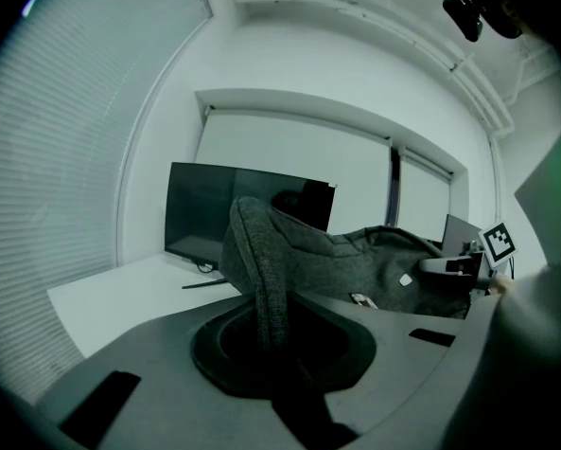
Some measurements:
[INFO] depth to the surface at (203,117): 773 millimeters
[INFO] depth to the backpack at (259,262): 98 millimeters
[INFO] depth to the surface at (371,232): 299 millimeters
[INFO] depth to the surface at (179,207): 465 millimeters
